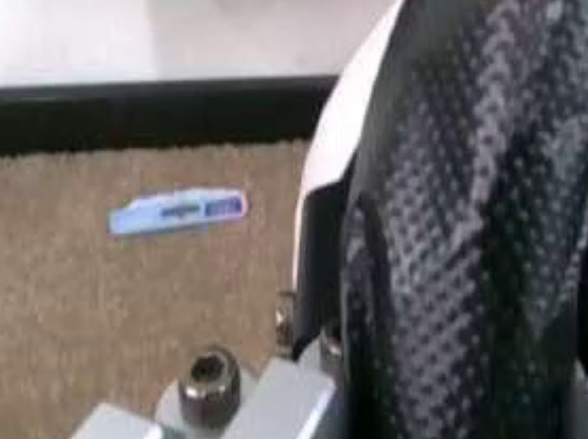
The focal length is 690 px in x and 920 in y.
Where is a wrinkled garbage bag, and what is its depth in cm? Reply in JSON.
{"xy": [495, 227], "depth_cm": 7.7}
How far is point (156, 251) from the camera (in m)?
0.535
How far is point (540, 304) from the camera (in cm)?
8.0
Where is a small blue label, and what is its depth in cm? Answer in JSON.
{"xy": [179, 215], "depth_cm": 55.5}
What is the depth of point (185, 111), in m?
0.573
